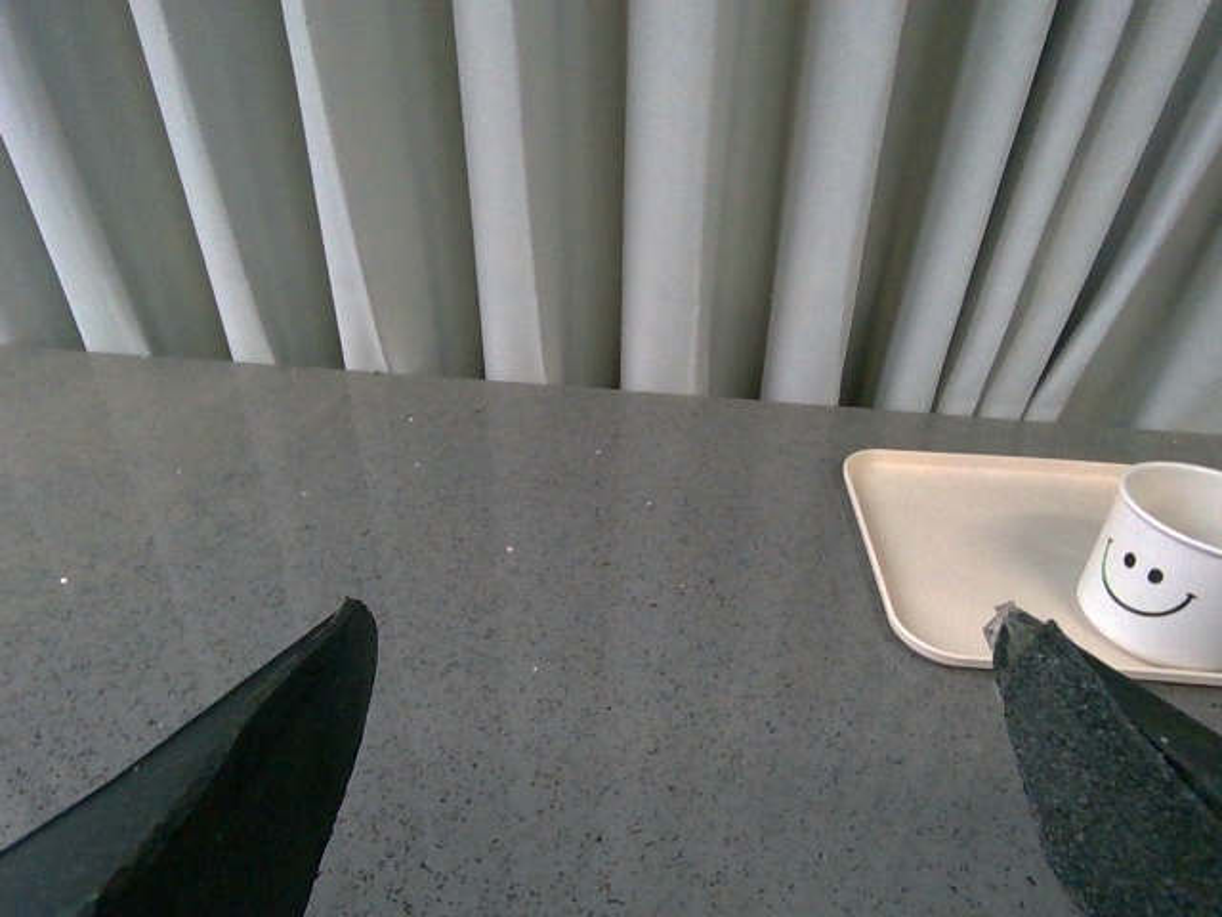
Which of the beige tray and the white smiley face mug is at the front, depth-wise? the white smiley face mug
